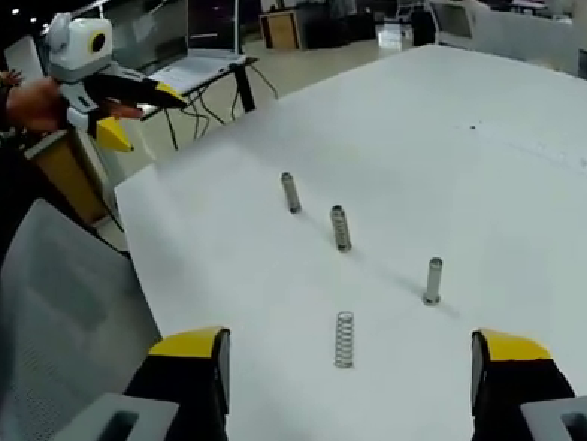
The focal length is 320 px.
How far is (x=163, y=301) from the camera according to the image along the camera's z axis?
0.354 metres

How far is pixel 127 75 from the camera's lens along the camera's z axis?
1.062ft

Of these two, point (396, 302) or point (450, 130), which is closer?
point (396, 302)

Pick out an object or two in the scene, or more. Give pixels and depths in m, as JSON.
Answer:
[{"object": "loose spring", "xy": [345, 340], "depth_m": 0.269}]

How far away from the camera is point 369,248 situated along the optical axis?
1.126 feet

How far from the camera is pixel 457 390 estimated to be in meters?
0.203

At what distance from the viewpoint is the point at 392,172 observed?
44.1cm

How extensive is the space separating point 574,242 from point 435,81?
0.586m

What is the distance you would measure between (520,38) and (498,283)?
3.940 feet

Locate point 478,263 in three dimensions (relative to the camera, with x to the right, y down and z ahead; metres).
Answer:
(0.191, 0.049, 0.288)

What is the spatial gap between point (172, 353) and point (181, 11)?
647.0 centimetres

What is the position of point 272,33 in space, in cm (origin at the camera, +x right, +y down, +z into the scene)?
(-46.1, -314.9, 472.7)

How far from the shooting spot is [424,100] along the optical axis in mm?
612

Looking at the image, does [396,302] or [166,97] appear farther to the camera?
[166,97]

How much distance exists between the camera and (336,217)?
319 millimetres

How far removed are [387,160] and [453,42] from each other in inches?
80.67

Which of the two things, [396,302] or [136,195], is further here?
[136,195]

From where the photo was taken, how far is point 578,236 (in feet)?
0.857
